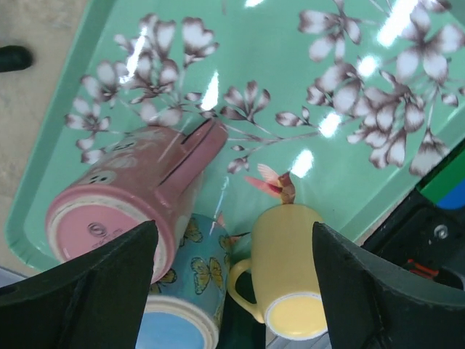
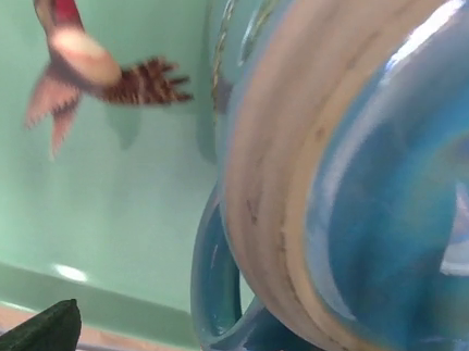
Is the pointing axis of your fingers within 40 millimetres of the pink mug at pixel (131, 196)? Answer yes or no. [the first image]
No
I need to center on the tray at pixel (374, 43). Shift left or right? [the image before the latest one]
Right
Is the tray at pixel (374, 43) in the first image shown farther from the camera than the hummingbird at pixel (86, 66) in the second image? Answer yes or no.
Yes
